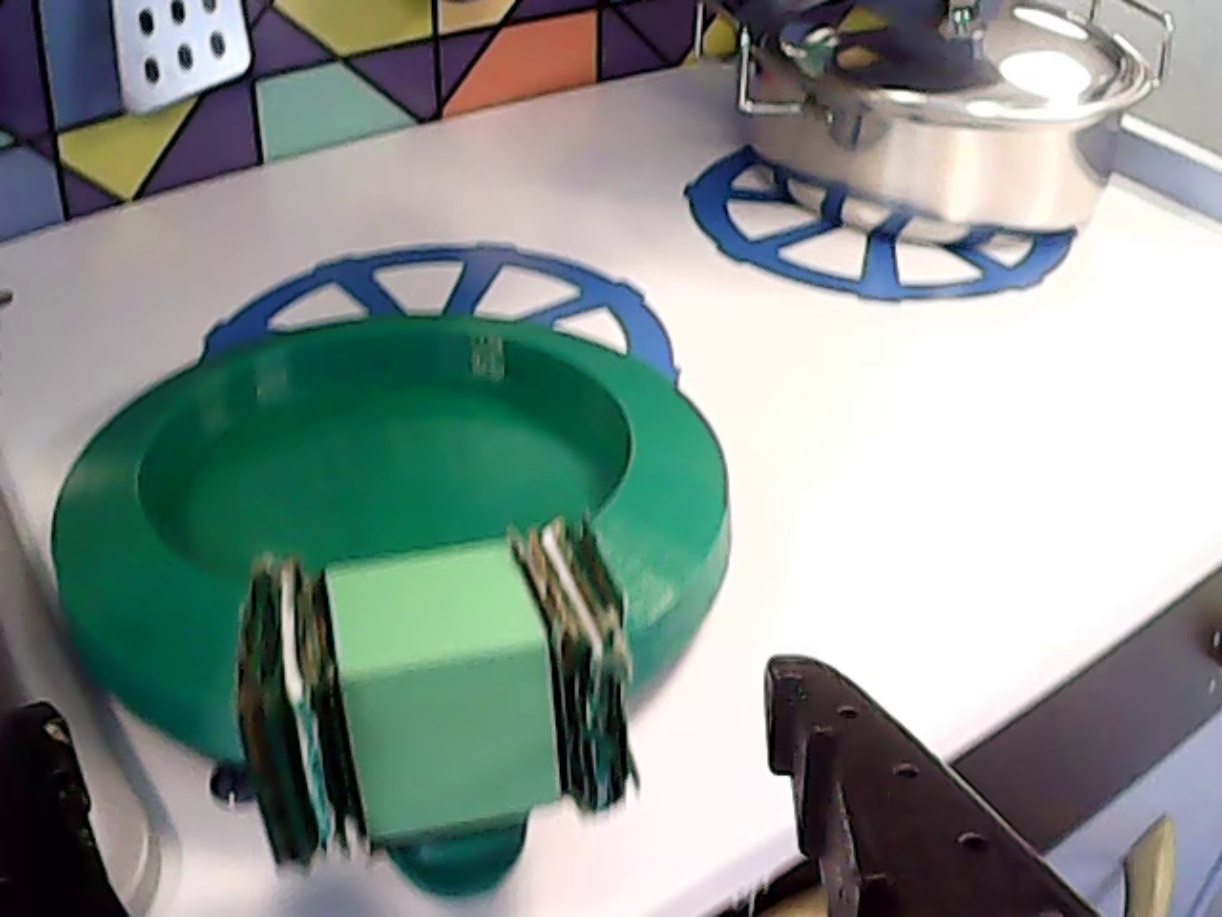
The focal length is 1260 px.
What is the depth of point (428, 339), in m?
0.241
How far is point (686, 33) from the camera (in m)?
0.435
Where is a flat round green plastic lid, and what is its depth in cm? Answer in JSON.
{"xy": [365, 480], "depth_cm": 21.9}
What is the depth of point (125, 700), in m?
0.173
